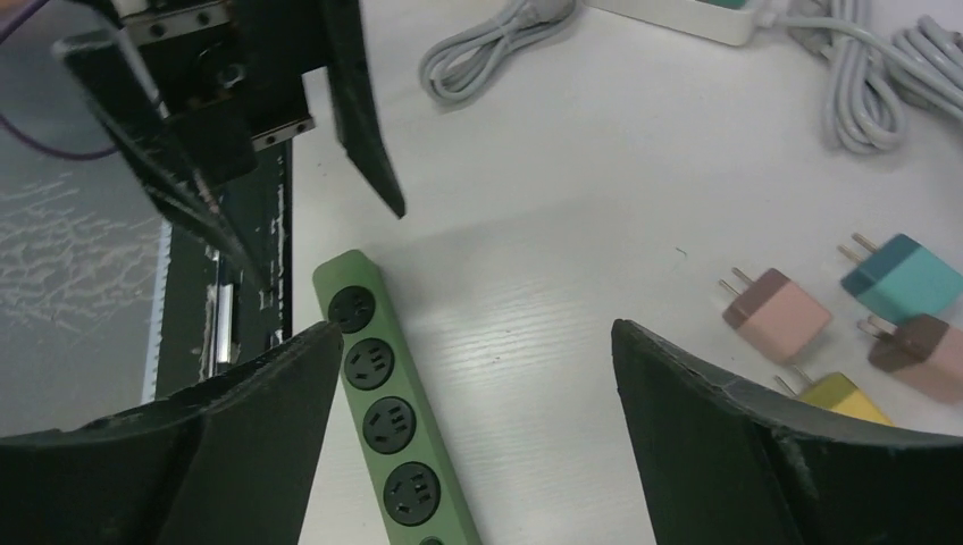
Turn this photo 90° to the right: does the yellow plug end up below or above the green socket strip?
Below
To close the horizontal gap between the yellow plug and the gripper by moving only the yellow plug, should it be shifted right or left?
Left
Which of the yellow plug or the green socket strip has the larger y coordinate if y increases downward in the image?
The green socket strip
